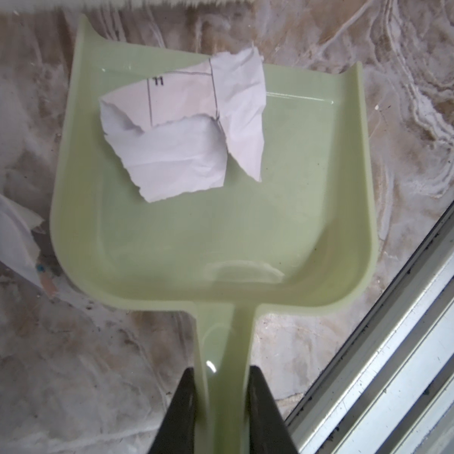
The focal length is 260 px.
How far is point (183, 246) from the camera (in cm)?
11.7
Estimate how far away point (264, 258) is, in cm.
12.1
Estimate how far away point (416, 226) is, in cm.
14.3
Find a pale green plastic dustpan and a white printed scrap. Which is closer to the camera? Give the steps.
Pale green plastic dustpan: at (232, 252), depth ≈ 12.0 cm
White printed scrap: at (187, 115), depth ≈ 9.7 cm
Compare the depths: 9.7 < 12.0
Closer: white printed scrap
